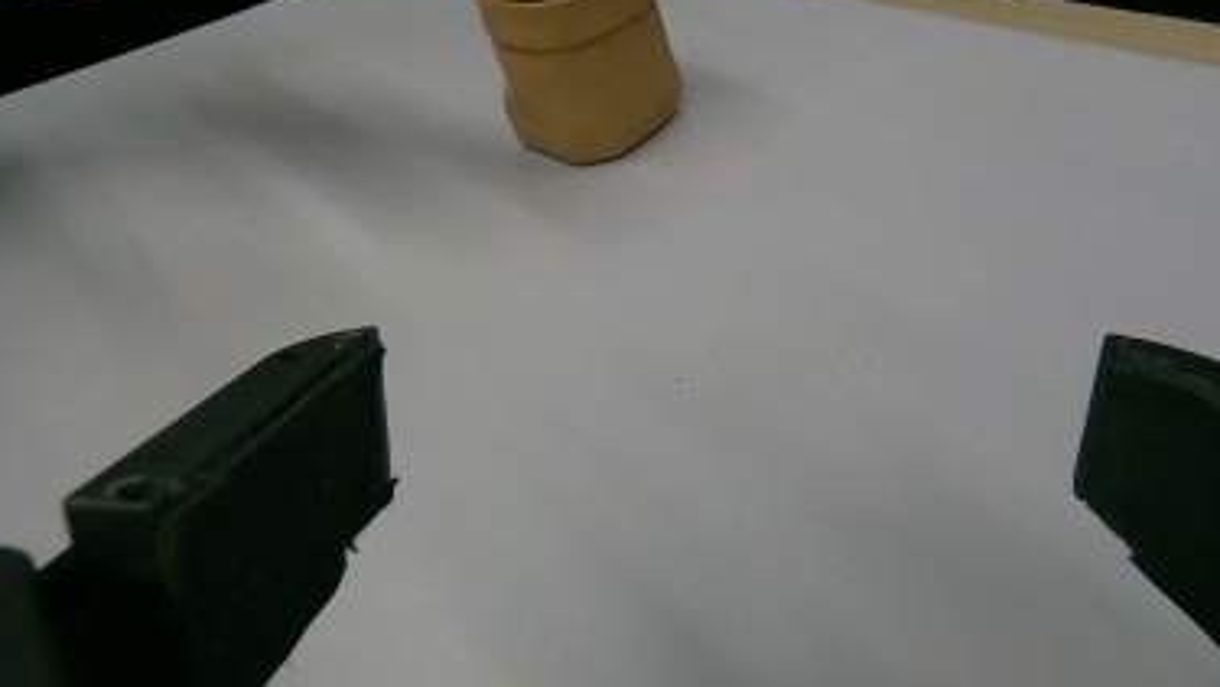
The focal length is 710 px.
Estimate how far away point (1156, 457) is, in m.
0.078
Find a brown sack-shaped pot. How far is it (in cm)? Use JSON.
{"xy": [580, 43], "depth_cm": 29.1}
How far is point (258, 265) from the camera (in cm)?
31.2
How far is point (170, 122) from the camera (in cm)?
43.7
